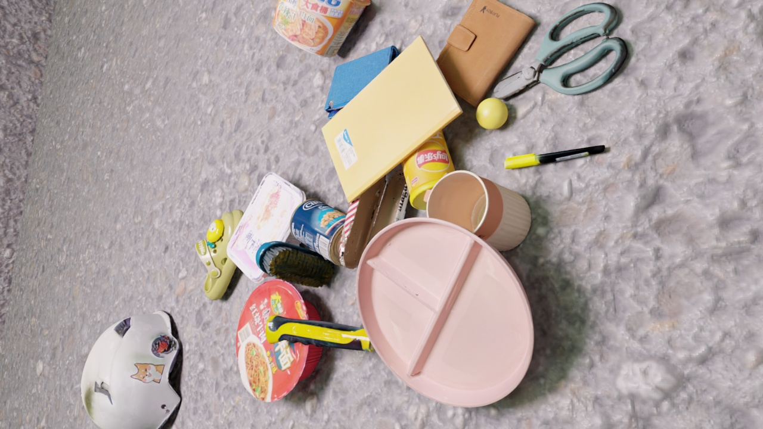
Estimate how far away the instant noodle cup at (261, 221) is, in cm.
95.5
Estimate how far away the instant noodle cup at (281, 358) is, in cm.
89.6
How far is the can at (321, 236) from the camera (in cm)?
85.8
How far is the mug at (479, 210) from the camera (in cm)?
66.2
